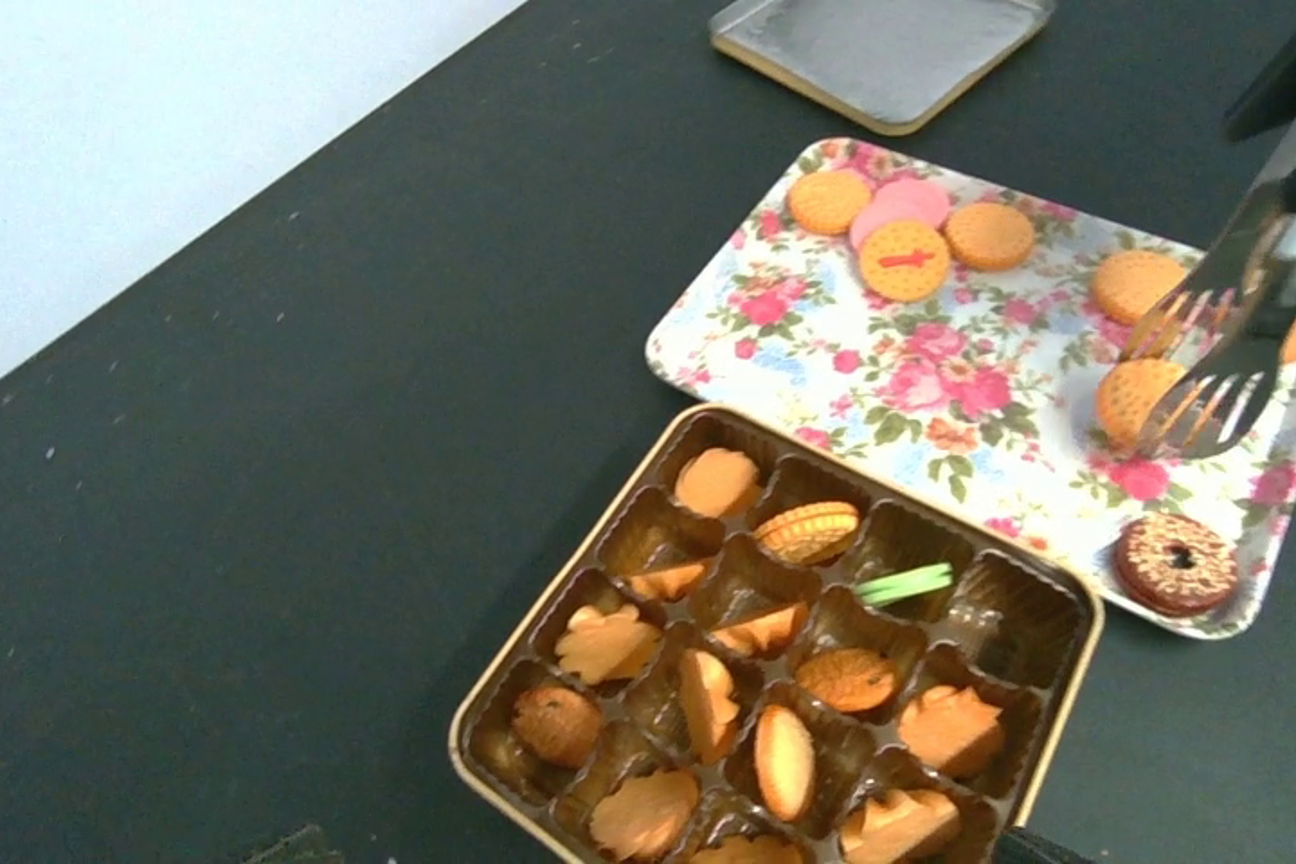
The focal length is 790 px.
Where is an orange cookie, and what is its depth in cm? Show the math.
Position in the image: (1143, 402)
Edge pixels: (1104, 432), (1156, 356)
Size in pixels = √((1156 − 1104)² + (432 − 356)²) = 92 px
Physical size ≈ 3.9 cm
Depth = focal length × physical size / size in pixels = 790 × 3.9 / 92 = 33.5 cm
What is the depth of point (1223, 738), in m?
0.298
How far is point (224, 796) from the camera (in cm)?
32.9
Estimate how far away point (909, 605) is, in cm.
30.8
